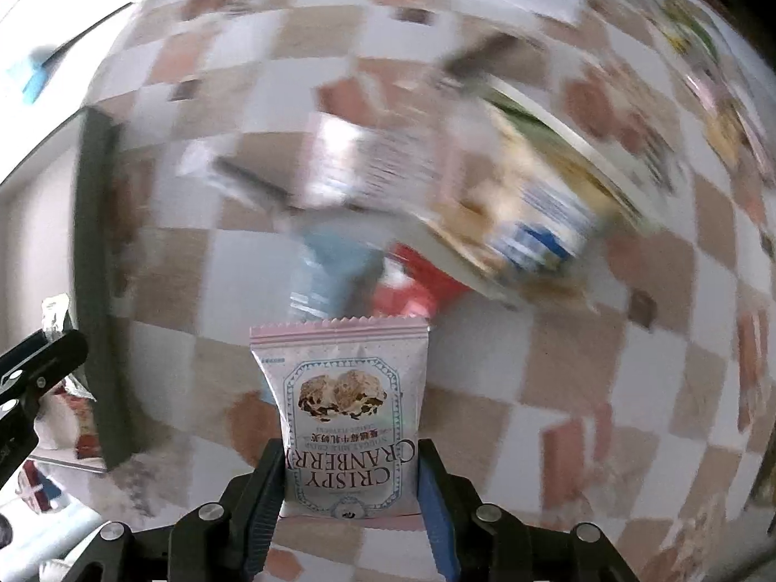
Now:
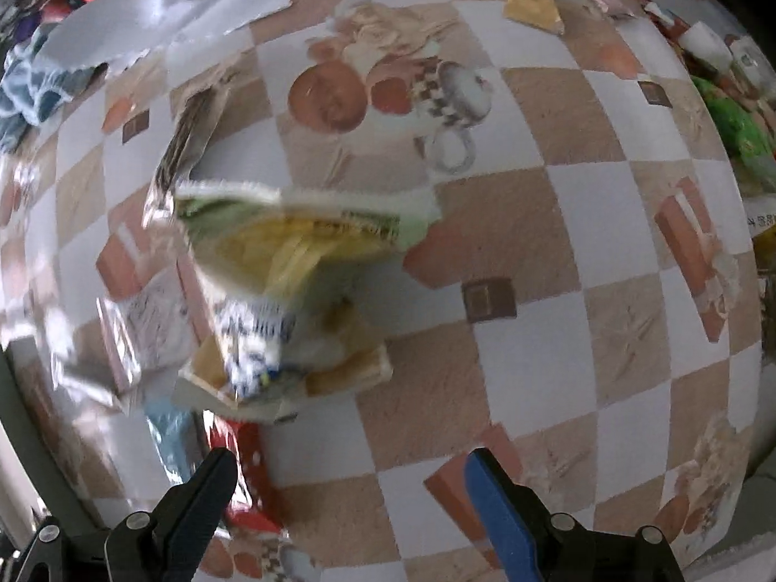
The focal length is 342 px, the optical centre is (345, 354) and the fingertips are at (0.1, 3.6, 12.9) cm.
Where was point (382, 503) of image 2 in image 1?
[502, 437]
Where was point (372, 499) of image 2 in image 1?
[497, 429]
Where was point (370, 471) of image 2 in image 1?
[511, 400]
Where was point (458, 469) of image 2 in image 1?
[577, 433]
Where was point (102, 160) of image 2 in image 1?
[361, 19]
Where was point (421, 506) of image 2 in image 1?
[526, 455]
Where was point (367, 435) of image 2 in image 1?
[526, 363]
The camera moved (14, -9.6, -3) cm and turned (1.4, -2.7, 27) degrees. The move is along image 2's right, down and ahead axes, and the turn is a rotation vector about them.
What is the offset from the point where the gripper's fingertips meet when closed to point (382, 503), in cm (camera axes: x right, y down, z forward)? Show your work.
Match in image 1: (502, 437)
Lens distortion: too large to triangulate
Depth ~ 19.9 cm
Right of the camera ~ 2.3 cm
Down from the camera ~ 9.4 cm
Offset = (right, down, depth) - fingertips = (2.3, 9.4, 19.9) - (0.1, 3.6, 12.9) = (2.2, 5.8, 7.0) cm
Is that point where the fingertips would close? no
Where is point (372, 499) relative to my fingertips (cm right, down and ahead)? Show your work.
Match in image 1: (497, 429)
Lens distortion: too large to triangulate
Depth ~ 19.9 cm
Right of the camera ~ 1.7 cm
Down from the camera ~ 9.0 cm
Offset = (right, down, depth) - fingertips = (1.7, 9.0, 19.9) - (0.1, 3.6, 12.9) = (1.6, 5.4, 7.0) cm
Is that point where the fingertips would close? no
